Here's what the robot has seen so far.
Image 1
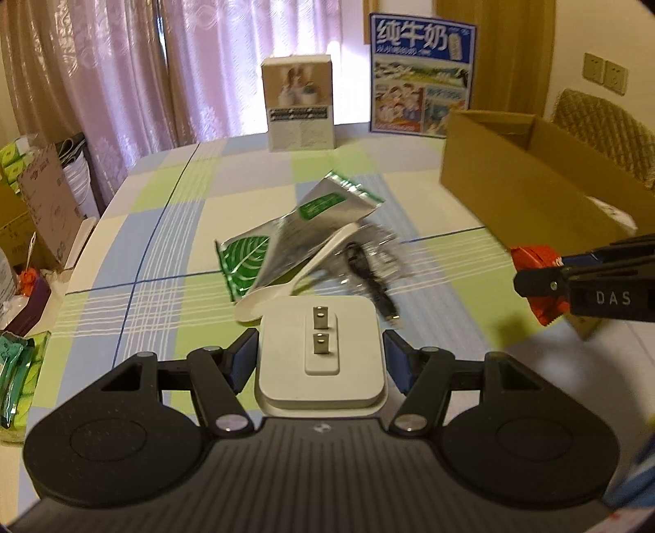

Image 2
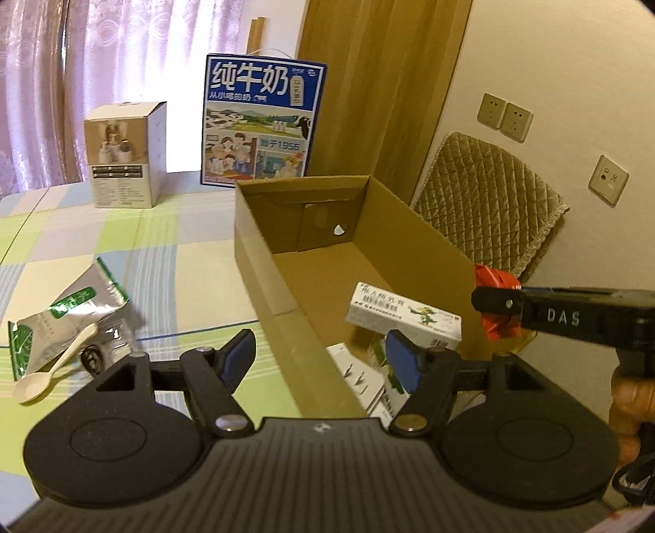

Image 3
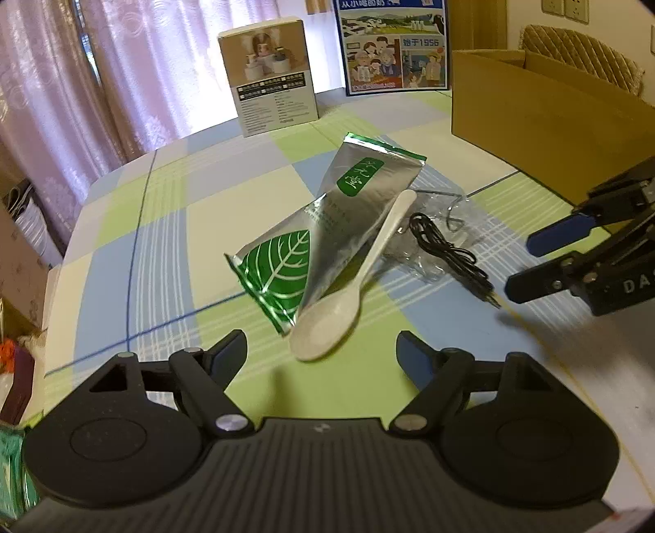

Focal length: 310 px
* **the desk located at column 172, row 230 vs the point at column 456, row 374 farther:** The desk located at column 172, row 230
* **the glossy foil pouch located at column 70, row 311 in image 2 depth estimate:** 24 centimetres
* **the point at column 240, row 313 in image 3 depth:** 23 centimetres
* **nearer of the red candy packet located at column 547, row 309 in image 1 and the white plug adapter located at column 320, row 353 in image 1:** The white plug adapter
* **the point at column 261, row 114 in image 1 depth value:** 134 centimetres
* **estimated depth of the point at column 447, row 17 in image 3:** 41 centimetres
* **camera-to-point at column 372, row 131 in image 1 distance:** 63 centimetres
